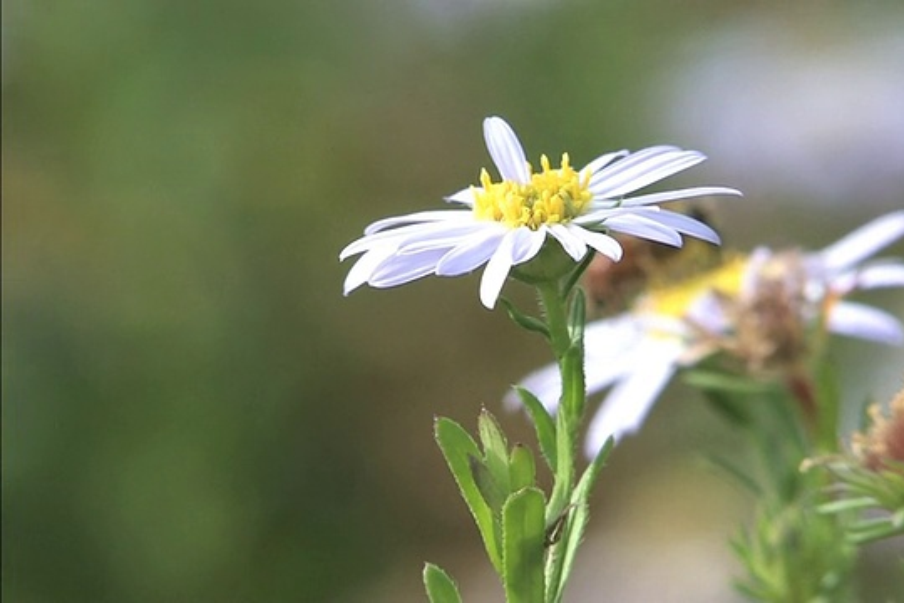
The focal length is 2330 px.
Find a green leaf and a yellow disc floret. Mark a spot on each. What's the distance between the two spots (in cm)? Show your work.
Green leaf: pixel (467, 483), depth ≈ 16.5 cm
Yellow disc floret: pixel (534, 196), depth ≈ 18.1 cm
Gap across the image ≈ 2.2 cm
Depth gap = 18.1 − 16.5 = 1.6 cm
Total distance = √(gap across the image² + depth gap²) = √(2.2² + 1.6²) = 2.7 cm
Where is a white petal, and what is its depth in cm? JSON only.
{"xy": [407, 235], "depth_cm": 17.2}
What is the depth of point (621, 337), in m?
0.263
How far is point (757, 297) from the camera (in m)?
0.236
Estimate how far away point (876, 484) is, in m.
0.189
